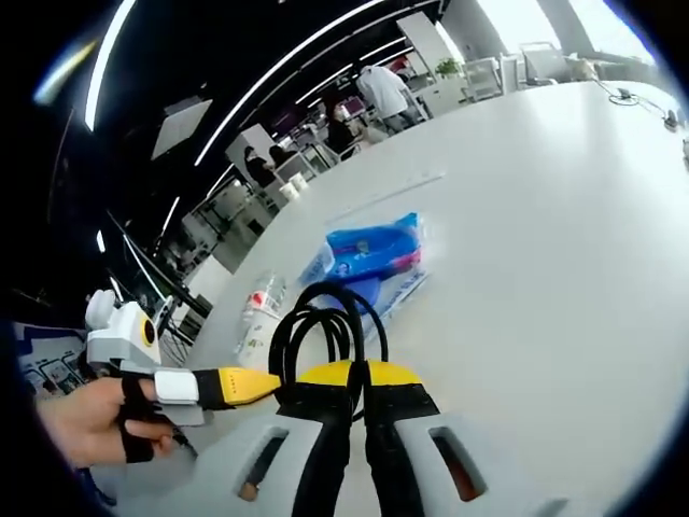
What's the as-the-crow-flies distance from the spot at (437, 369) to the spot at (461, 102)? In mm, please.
Approximately 3236 millimeters
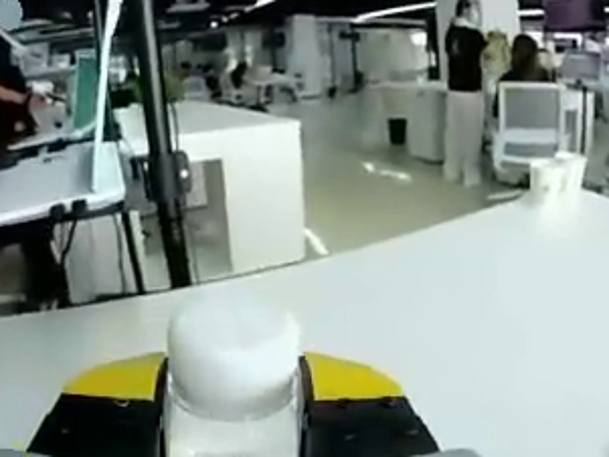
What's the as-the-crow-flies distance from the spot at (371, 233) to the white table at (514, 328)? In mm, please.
Approximately 2230 millimeters
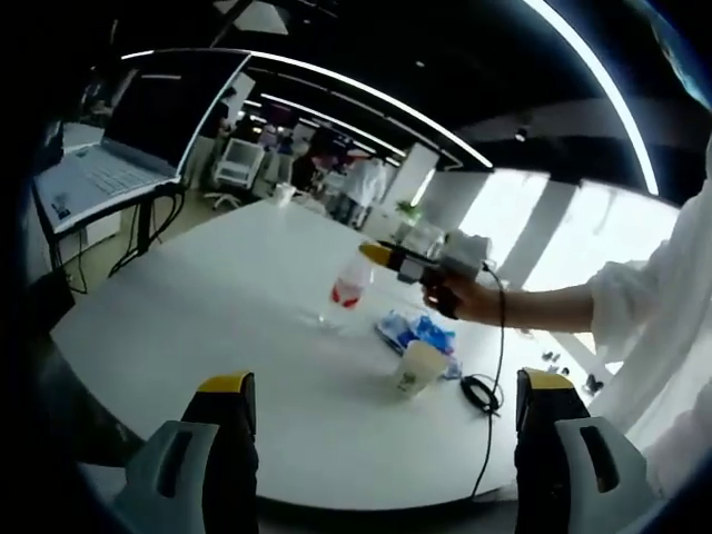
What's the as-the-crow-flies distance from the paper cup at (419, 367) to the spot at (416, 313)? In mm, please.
Approximately 368 millimeters
